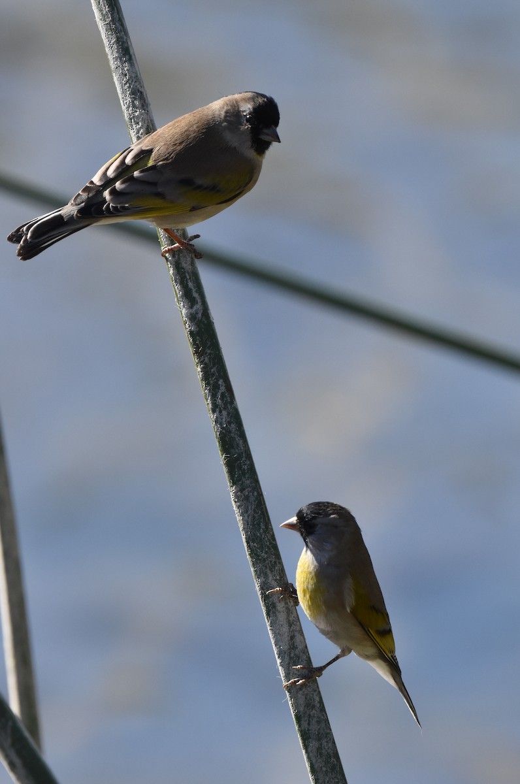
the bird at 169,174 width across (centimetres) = 5.0
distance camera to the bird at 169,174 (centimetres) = 48.7
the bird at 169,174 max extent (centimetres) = 11.0
